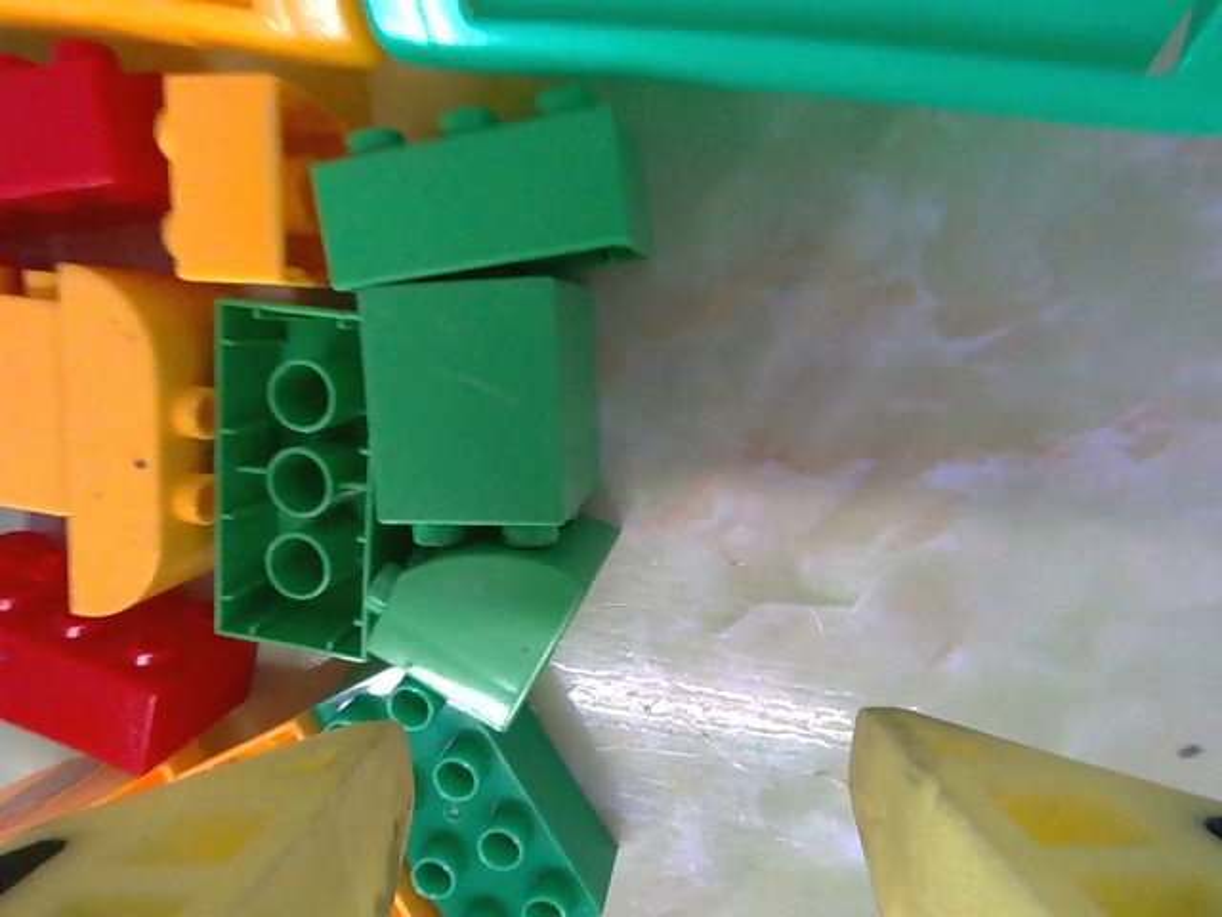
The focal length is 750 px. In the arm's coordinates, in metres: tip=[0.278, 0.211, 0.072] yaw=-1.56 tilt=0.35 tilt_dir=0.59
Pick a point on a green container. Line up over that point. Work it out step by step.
Green container: at (1093, 62)
Going straight down, the gripper lands at: (683, 599)
Gap right in the image ≈ 0.058 m
Gap up in the image ≈ 0.084 m
Image right, in the arm's axes = (cos(yaw), sin(yaw)) = (cos(-1.56), sin(-1.56)) = (0.011, -1.000)
Image up, in the arm's axes = (-sin(yaw), cos(yaw)) = (1.000, 0.011)
Move = gap right × image right + gap up × image up = 0.058 × (0.011, -1.000) + 0.084 × (1.000, 0.011) = (0.085, -0.057) m
New position = tip + move = (0.278, 0.211) + (0.085, -0.057) = (0.363, 0.154) m
Distance to move = √(0.085² + (-0.057)²) = 0.102 m
Lined up to begin with (within 0.02 m)? 0.102 ≥ 0.02, so no
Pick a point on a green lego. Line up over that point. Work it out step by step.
Green lego: at (541, 191)
Going straight down, the gripper lands at: (683, 599)
Gap right in the image ≈ -0.016 m
Gap up in the image ≈ 0.073 m
Image right, in the arm's axes = (cos(yaw), sin(yaw)) = (cos(-1.56), sin(-1.56)) = (0.011, -1.000)
Image up, in the arm's axes = (-sin(yaw), cos(yaw)) = (1.000, 0.011)
Move = gap right × image right + gap up × image up = -0.016 × (0.011, -1.000) + 0.073 × (1.000, 0.011) = (0.073, 0.017) m
New position = tip + move = (0.278, 0.211) + (0.073, 0.017) = (0.351, 0.228) m
Distance to move = √(0.073² + 0.017²) = 0.075 m
Lined up to begin with (within 0.02 m)? 0.075 ≥ 0.02, so no
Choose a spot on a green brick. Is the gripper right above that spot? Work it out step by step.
Green brick: at (482, 386)
Going straight down, the gripper lands at: (683, 599)
Gap right in the image ≈ -0.027 m
Gap up in the image ≈ 0.045 m
Image right, in the arm's axes = (cos(yaw), sin(yaw)) = (cos(-1.56), sin(-1.56)) = (0.011, -1.000)
Image up, in the arm's axes = (-sin(yaw), cos(yaw)) = (1.000, 0.011)
Move = gap right × image right + gap up × image up = -0.027 × (0.011, -1.000) + 0.045 × (1.000, 0.011) = (0.045, 0.027) m
New position = tip + move = (0.278, 0.211) + (0.045, 0.027) = (0.323, 0.238) m
Distance to move = √(0.045² + 0.027²) = 0.052 m
Lined up (within 0.02 m)? 0.052 ≥ 0.02, so no
